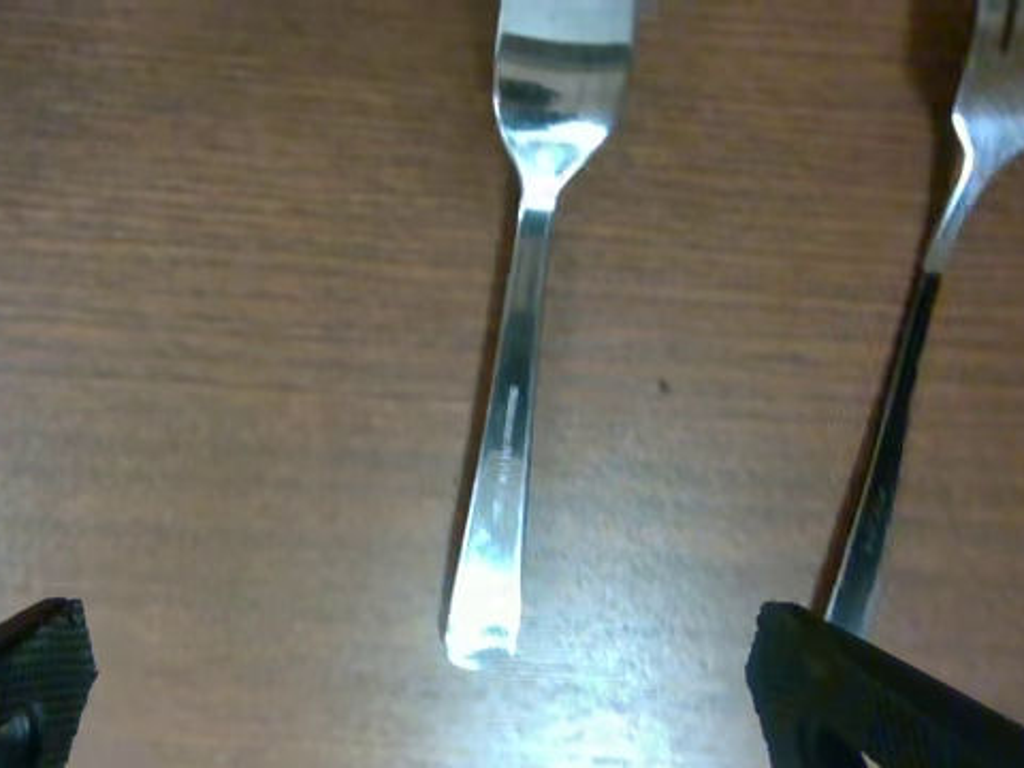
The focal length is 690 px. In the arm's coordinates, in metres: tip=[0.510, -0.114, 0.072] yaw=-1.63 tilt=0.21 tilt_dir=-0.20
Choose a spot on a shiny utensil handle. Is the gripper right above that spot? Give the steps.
Shiny utensil handle: pixel (515, 406)
Where the gripper would land: (403, 455)
Error right in the image ≈ 0.026 m
Error up in the image ≈ 0.013 m
Image right, in the arm's axes = (cos(yaw), sin(yaw)) = (cos(-1.63), sin(-1.63)) = (-0.059, -0.998)
Image up, in the arm's axes = (-sin(yaw), cos(yaw)) = (0.998, -0.059)
Move = error right × image right + error up × image up = 0.026 × (-0.059, -0.998) + 0.013 × (0.998, -0.059) = (0.011, -0.027) m
Goal = tip + move = (0.510, -0.114) + (0.011, -0.027) = (0.521, -0.141) m
Length of the move = √(0.011² + (-0.027)²) = 0.029 m
Lined up (within 0.02 m)? 0.029 ≥ 0.02, so no
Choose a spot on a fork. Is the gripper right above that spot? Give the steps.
Fork: pixel (931, 278)
Where the gripper would land: (403, 455)
Error right in the image ≈ 0.122 m
Error up in the image ≈ 0.044 m
Image right, in the arm's axes = (cos(yaw), sin(yaw)) = (cos(-1.63), sin(-1.63)) = (-0.059, -0.998)
Image up, in the arm's axes = (-sin(yaw), cos(yaw)) = (0.998, -0.059)
Move = error right × image right + error up × image up = 0.122 × (-0.059, -0.998) + 0.044 × (0.998, -0.059) = (0.037, -0.124) m
Goal = tip + move = (0.510, -0.114) + (0.037, -0.124) = (0.547, -0.238) m
Length of the move = √(0.037² + (-0.124)²) = 0.129 m
Lined up (within 0.02 m)? 0.129 ≥ 0.02, so no
